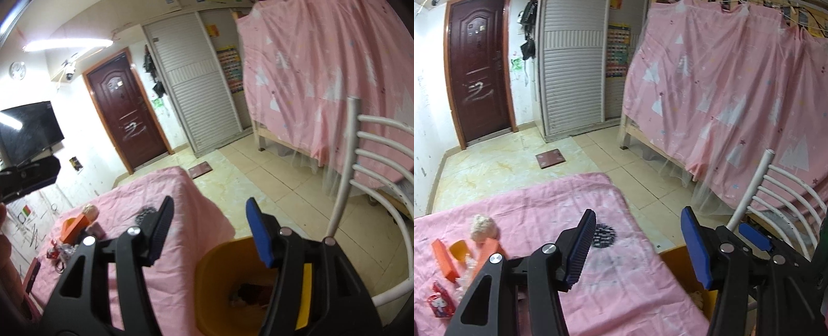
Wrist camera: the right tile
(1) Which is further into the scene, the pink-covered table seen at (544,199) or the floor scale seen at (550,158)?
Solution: That's the floor scale.
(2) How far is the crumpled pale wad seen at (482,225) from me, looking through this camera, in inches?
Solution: Maybe 9.7 in.
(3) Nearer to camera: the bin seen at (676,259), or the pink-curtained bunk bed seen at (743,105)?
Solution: the bin
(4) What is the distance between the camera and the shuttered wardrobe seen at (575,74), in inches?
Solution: Approximately 71.5 in.
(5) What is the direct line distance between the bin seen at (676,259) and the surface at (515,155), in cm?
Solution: 195.4 cm
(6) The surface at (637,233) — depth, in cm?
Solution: Estimated at 30.2 cm.
